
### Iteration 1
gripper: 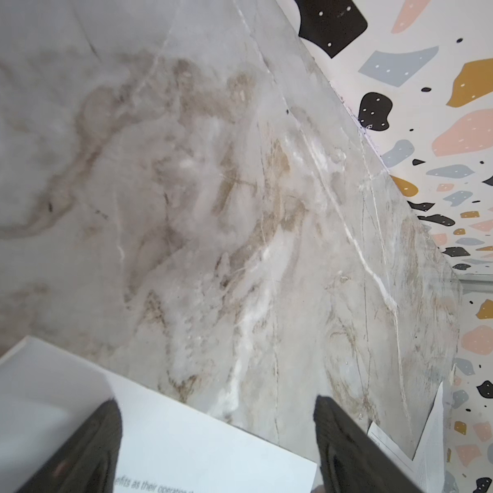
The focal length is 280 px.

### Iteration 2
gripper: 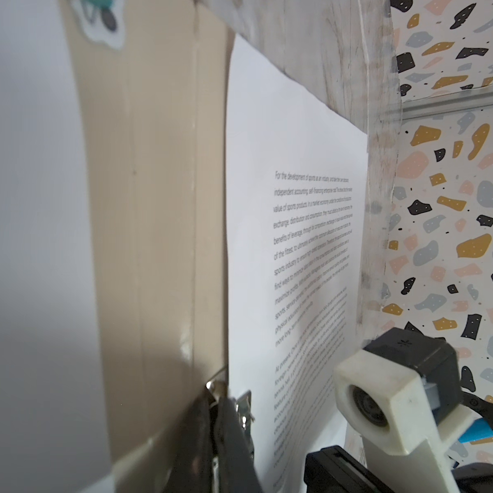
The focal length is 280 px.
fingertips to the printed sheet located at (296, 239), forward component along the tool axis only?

7.4 cm

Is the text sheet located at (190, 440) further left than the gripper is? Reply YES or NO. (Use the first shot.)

YES

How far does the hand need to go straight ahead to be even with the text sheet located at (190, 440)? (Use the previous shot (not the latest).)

1.3 cm

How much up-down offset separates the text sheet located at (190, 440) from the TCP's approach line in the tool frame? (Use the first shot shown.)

3.2 cm down

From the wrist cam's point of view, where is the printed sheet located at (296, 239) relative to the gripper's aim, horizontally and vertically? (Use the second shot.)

4.5 cm to the right, then 3.0 cm up

